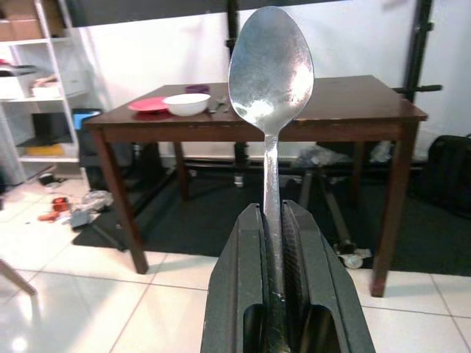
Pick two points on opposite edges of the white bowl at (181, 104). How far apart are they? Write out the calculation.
Physical size ≈ 12.0 cm
Edges: (167, 104), (207, 104)
Size in pixels = 207 - 167 = 40 px
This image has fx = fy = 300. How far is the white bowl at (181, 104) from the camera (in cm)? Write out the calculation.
Depth = focal length × physical size / size in pixels = 300 × 12.0 / 40 = 90.0 cm
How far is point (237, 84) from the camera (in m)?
0.138
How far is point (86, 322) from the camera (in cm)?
99.1
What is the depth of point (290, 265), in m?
0.081
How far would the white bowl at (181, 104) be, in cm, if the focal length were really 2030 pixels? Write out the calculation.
Depth = focal length × physical size / size in pixels = 2030 × 12.0 / 40 = 609.0 cm
